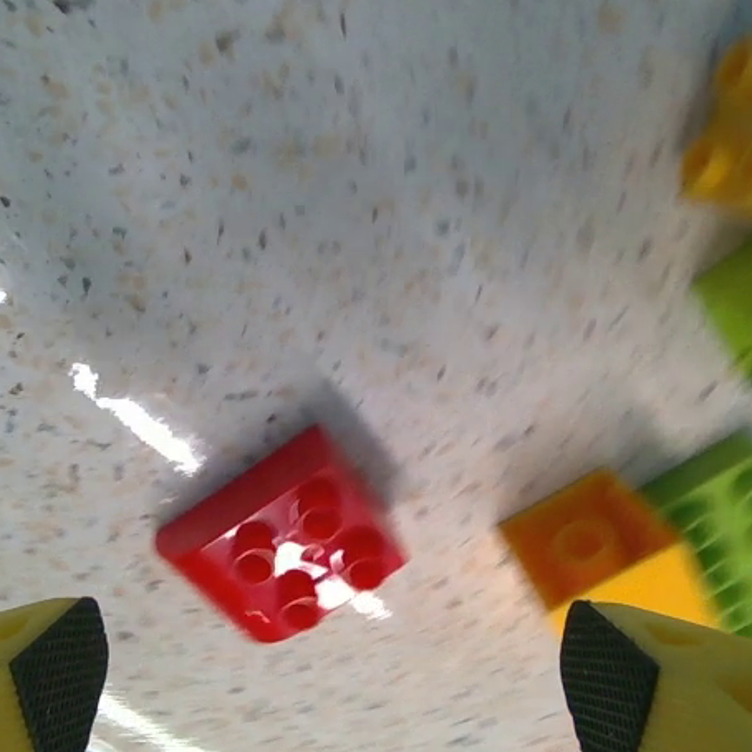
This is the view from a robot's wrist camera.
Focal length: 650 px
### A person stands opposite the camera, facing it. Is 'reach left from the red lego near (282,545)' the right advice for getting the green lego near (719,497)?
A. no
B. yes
B.

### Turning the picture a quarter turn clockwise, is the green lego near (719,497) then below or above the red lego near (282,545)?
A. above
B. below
B.

